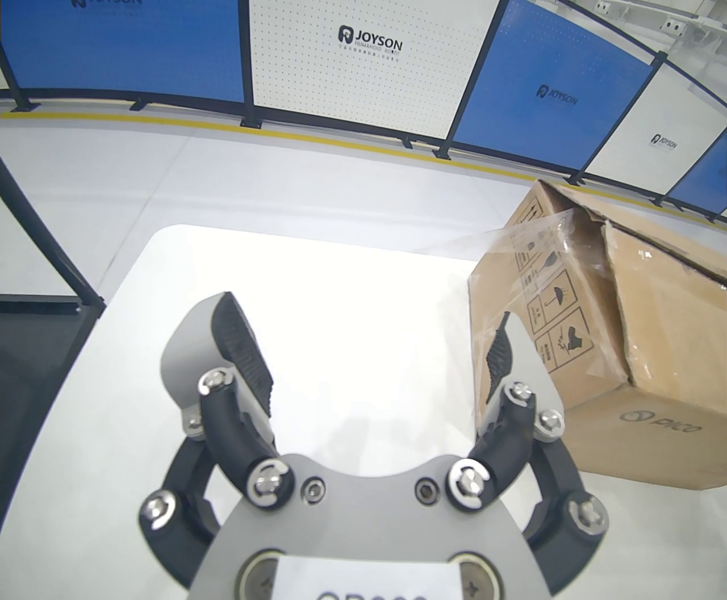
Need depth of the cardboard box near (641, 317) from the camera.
Roughly 151 mm from the viewpoint.
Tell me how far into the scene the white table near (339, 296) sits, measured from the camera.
It's roughly 332 mm from the lens.
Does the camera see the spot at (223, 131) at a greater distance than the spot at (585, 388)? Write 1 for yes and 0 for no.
1
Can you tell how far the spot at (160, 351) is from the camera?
Roughly 247 mm from the viewpoint.
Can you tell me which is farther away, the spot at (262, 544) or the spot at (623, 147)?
The spot at (623, 147), by depth.
